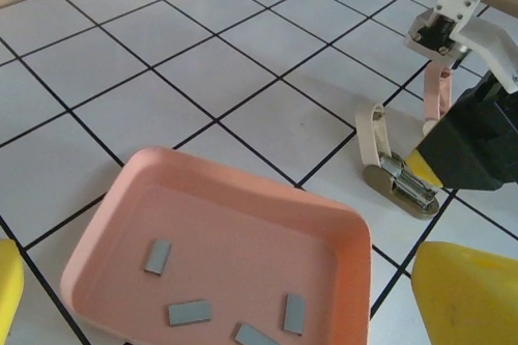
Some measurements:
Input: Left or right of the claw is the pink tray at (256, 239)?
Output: right
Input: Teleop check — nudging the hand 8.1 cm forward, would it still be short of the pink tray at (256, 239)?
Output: Yes
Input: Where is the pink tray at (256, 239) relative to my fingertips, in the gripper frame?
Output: Right by 3.2 cm, down by 15.6 cm and forward by 17.0 cm
